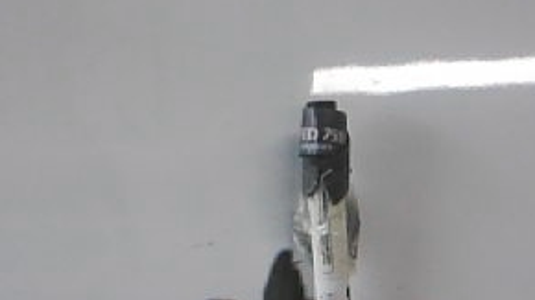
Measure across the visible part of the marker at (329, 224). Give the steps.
Physical size ≈ 2.8 cm
Opposite edges: (294, 224), (358, 224)
Size in the image = 358 - 294 = 64 px
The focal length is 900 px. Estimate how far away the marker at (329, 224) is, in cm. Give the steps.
Depth = focal length × physical size / size in the image = 900 × 2.8 / 64 = 39.4 cm
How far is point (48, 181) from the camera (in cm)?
40.3
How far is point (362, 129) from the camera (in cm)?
40.2
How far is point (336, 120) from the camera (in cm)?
37.2
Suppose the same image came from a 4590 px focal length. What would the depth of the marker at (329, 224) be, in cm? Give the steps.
Depth = focal length × physical size / size in the image = 4590 × 2.8 / 64 = 200.8 cm
